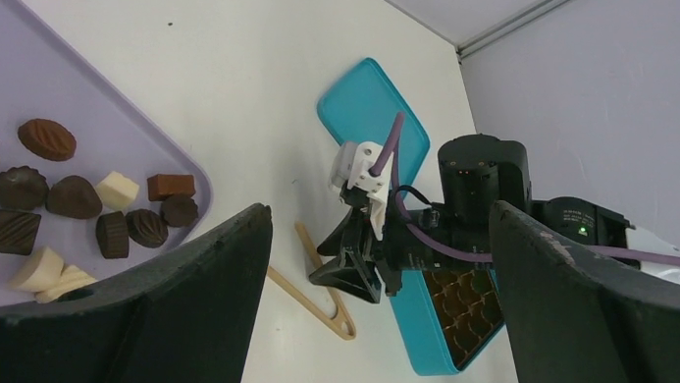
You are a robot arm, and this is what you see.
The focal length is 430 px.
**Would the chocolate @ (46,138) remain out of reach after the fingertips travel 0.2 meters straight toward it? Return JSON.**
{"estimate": true}

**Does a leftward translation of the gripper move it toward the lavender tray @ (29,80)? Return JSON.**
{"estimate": true}

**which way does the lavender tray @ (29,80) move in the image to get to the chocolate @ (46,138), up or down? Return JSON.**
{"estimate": "down"}

